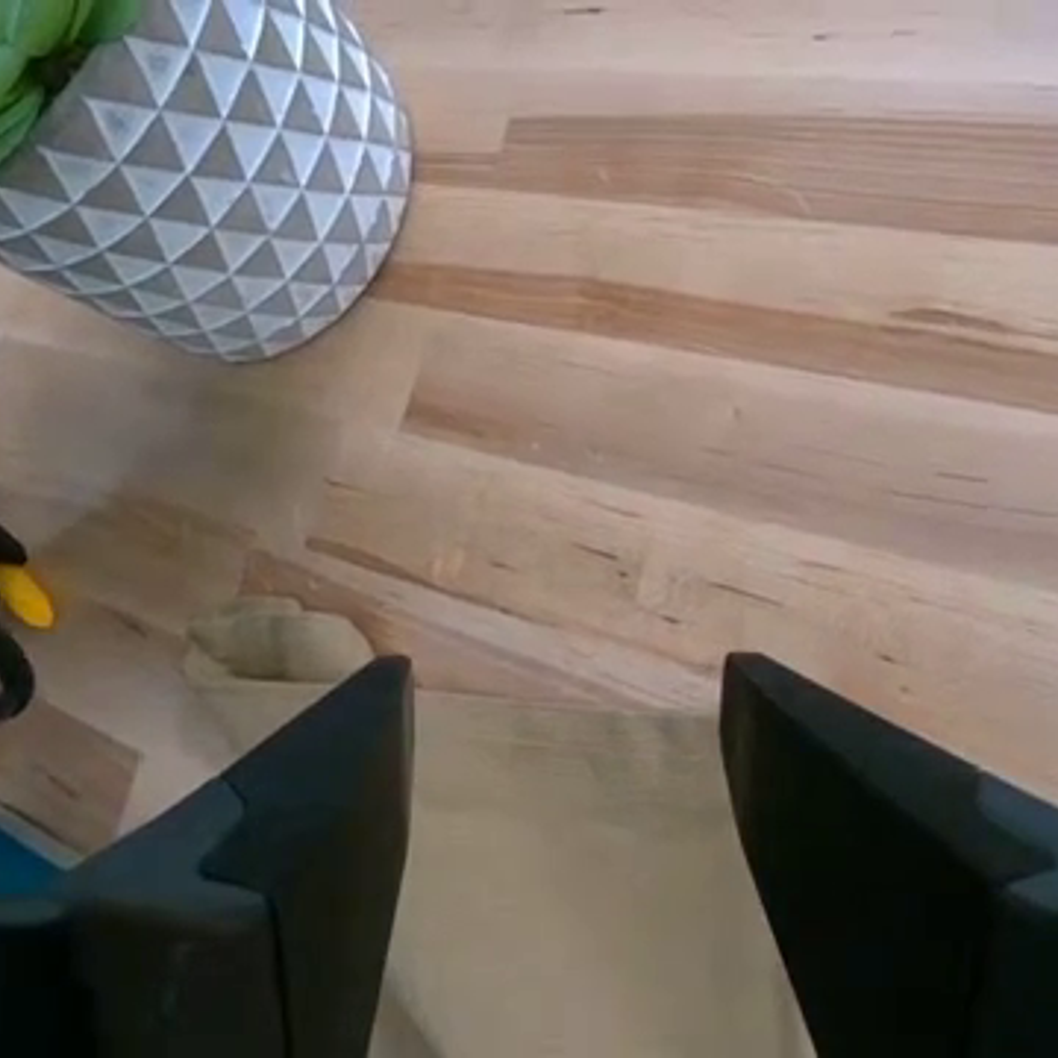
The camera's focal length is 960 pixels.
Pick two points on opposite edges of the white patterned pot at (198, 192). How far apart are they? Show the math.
Physical size: about 12.7 cm
Edges: (45, 282), (386, 75)
Size in pixels = sqrt((386 - 45)^2 + (282 - 75)^2) = 399 px
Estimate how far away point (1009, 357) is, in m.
0.25
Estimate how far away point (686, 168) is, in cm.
29.4
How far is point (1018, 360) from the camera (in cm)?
24.6
